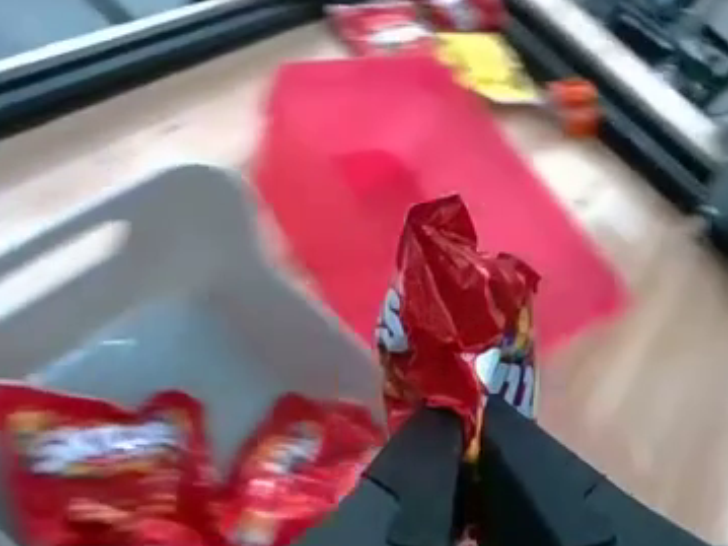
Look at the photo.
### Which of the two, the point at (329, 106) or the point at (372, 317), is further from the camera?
The point at (329, 106)

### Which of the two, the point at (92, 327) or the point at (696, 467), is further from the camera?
The point at (696, 467)

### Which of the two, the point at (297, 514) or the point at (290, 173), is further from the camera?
The point at (290, 173)

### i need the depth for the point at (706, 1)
2719 millimeters

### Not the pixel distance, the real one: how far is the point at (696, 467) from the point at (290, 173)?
291 millimeters

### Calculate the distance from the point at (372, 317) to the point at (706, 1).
3042 millimeters

